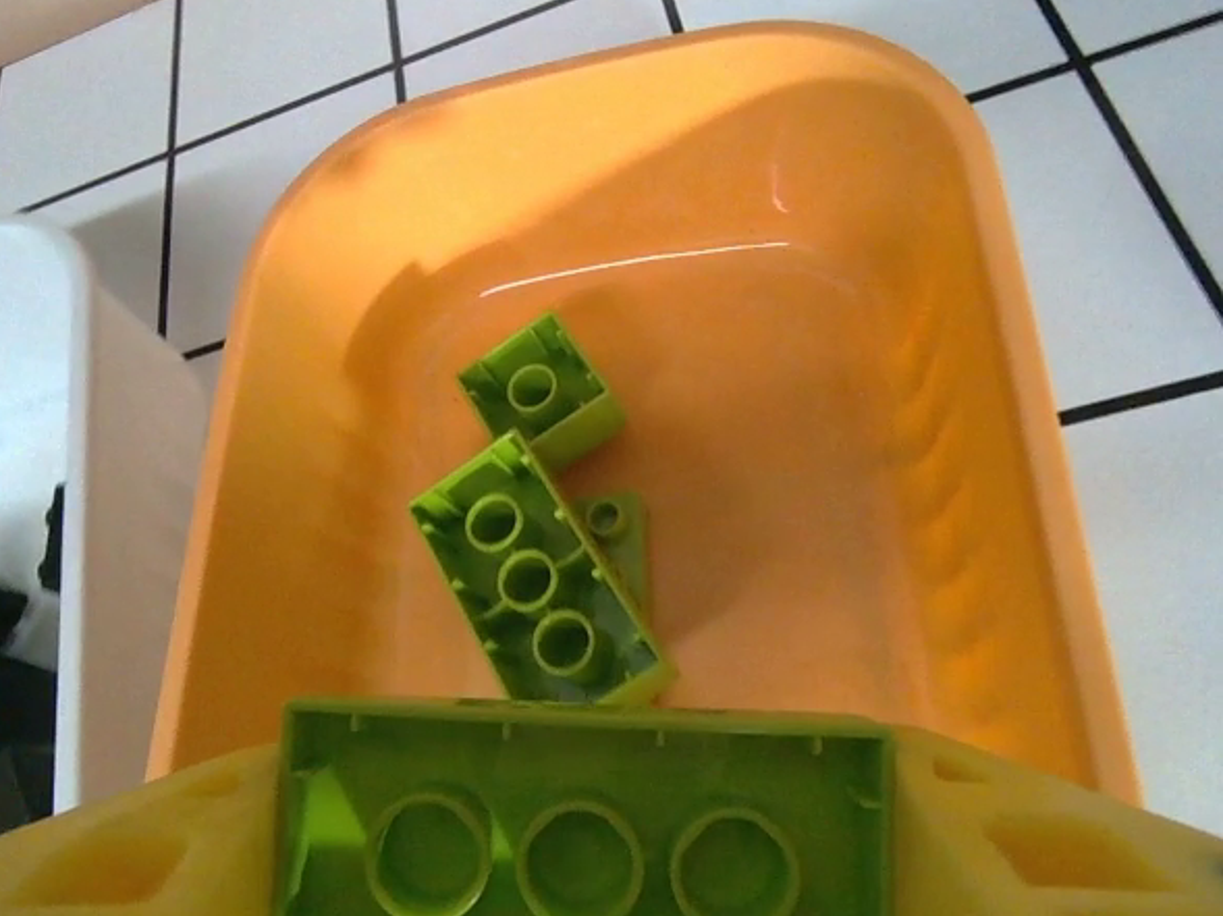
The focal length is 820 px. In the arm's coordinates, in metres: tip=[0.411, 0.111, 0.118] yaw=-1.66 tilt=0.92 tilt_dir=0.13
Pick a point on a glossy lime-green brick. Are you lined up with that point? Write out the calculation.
Glossy lime-green brick: at (580, 850)
Spot straight below the gripper: (576, 787)
Gap right in the image ≈ 0.004 m
Gap up in the image ≈ -0.007 m
Image right, in the arm's axes = (cos(yaw), sin(yaw)) = (cos(-1.66), sin(-1.66)) = (-0.089, -0.996)
Image up, in the arm's axes = (-sin(yaw), cos(yaw)) = (0.996, -0.089)
Move = gap right * image right + gap up * image up = 0.004 * (-0.089, -0.996) + (-0.007) * (0.996, -0.089) = (-0.007, -0.003) m
Goal = tip + move = (0.411, 0.111) + (-0.007, -0.003) = (0.404, 0.108) m
Length of the move = sqrt((-0.007)^2 + (-0.003)^2) = 0.008 m
Lined up (within 0.02 m)? 0.008 < 0.02, so yes
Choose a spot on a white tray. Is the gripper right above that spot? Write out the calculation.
White tray: at (19, 393)
Spot straight below the gripper: (576, 787)
Gap right in the image ≈ -0.224 m
Gap up in the image ≈ 0.142 m
Image right, in the arm's axes = (cos(yaw), sin(yaw)) = (cos(-1.66), sin(-1.66)) = (-0.089, -0.996)
Image up, in the arm's axes = (-sin(yaw), cos(yaw)) = (0.996, -0.089)
Move = gap right * image right + gap up * image up = -0.224 * (-0.089, -0.996) + 0.142 * (0.996, -0.089) = (0.161, 0.210) m
Goal = tip + move = (0.411, 0.111) + (0.161, 0.210) = (0.572, 0.321) m
Length of the move = sqrt(0.161^2 + 0.210^2) = 0.265 m
Lined up (within 0.02 m)? 0.265 >= 0.02, so no
